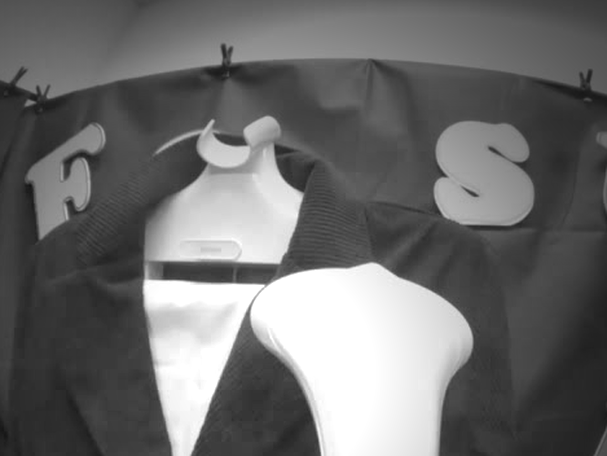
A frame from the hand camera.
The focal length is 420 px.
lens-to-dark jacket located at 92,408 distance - 22.2 cm.
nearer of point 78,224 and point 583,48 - Point 78,224.
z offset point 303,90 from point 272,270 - 55.4 cm.
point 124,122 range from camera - 87.8 cm.
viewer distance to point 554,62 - 77.5 cm.
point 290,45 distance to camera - 88.8 cm.
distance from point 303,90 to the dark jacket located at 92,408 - 76.3 cm.
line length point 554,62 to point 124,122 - 94.4 cm.
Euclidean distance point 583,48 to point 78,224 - 107.1 cm.
